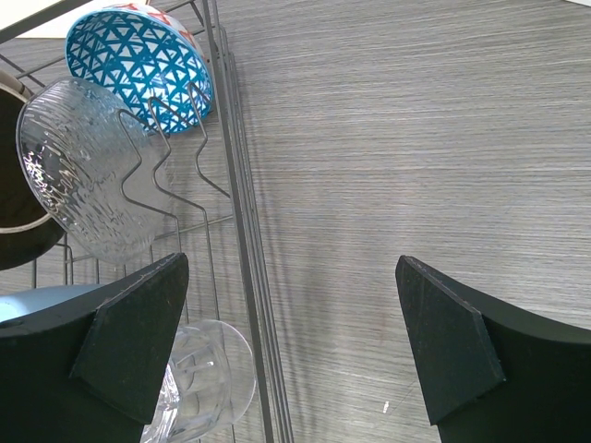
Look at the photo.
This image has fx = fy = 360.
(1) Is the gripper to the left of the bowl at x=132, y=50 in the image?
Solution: no
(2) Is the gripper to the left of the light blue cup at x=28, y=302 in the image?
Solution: no
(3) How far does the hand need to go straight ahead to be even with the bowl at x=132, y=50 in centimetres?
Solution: 23.0 cm
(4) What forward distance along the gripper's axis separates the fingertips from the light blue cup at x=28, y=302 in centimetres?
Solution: 2.2 cm
